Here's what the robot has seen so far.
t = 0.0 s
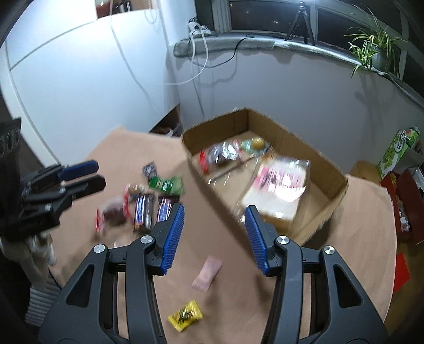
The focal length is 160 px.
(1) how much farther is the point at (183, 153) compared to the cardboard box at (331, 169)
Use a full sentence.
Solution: Subtracting the depth of the cardboard box at (331, 169) from that of the point at (183, 153) gives 0.137 m.
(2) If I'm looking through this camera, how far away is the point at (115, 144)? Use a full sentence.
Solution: The distance from the camera to the point at (115, 144) is 0.410 m.
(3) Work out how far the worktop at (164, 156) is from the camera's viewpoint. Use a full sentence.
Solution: In camera coordinates, the worktop at (164, 156) has a depth of 0.348 m.
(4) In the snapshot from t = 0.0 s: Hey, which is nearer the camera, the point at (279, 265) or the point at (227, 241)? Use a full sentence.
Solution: Between the point at (279, 265) and the point at (227, 241), the one closer to the camera is the point at (279, 265).
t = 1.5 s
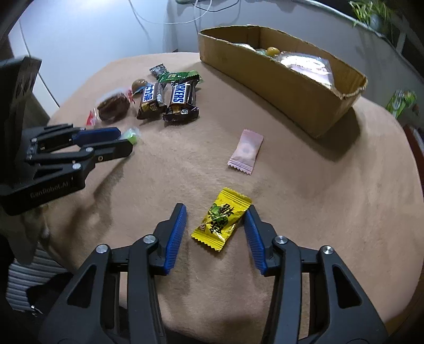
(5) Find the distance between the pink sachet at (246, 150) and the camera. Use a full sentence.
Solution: The picture puts the pink sachet at (246, 150) at a depth of 0.149 m.
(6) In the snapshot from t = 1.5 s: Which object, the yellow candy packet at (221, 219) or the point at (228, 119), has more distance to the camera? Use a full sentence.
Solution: In terms of distance to the camera, between the yellow candy packet at (221, 219) and the point at (228, 119) the larger belongs to the point at (228, 119).
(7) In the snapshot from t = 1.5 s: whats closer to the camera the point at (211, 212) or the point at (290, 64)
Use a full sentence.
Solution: Comparing the point at (211, 212) and the point at (290, 64), the smaller distance from the camera belongs to the point at (211, 212).
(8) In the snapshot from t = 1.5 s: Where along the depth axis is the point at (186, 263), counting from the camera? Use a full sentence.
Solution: In camera coordinates, the point at (186, 263) has a depth of 0.105 m.
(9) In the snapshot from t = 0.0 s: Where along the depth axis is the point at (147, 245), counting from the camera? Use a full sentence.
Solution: Along the camera's viewing axis, the point at (147, 245) is 0.070 m out.
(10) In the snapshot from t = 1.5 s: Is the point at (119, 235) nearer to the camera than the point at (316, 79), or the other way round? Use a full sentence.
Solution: Between the point at (316, 79) and the point at (119, 235), the one more in the foreground is the point at (119, 235).
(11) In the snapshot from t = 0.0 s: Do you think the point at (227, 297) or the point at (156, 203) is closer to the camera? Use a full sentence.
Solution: Of the point at (227, 297) and the point at (156, 203), the lower depth value goes to the point at (227, 297).
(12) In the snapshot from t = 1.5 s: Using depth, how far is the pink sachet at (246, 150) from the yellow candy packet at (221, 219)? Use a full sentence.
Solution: The distance separating the pink sachet at (246, 150) and the yellow candy packet at (221, 219) is roughly 0.070 m.
